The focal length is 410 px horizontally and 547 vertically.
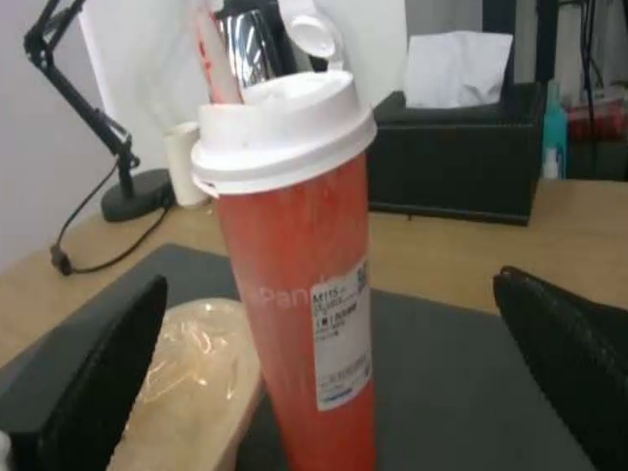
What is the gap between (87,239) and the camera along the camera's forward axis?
2.229 ft

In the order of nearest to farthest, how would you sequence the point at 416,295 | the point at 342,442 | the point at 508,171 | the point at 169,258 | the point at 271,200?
the point at 271,200, the point at 342,442, the point at 416,295, the point at 508,171, the point at 169,258

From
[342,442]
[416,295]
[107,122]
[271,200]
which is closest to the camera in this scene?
[271,200]

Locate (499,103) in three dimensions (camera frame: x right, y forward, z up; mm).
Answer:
(215, 478, 115)

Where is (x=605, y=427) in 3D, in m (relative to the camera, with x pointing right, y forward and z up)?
(0.059, 0.083, -0.029)

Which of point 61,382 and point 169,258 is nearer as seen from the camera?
point 61,382

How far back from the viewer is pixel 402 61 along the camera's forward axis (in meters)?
0.600

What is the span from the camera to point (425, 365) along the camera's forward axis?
0.333 m

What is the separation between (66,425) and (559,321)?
4.14 inches

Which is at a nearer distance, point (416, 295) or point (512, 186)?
point (416, 295)

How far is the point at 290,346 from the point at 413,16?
19.84 inches

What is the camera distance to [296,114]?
0.530 feet

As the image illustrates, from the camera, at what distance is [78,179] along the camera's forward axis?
3.490ft

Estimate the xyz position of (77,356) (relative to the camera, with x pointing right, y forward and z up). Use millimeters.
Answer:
(-50, 83, -19)

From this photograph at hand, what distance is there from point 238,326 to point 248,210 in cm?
14.4

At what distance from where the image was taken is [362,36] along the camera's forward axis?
62.1 cm

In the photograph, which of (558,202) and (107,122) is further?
(107,122)

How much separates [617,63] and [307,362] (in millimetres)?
2920

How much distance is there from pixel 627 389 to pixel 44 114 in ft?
3.949

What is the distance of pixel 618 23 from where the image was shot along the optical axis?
7.571 ft

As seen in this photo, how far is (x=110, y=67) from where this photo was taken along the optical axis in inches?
39.40

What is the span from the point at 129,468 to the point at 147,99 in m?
0.832

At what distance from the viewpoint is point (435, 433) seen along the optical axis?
0.933 ft
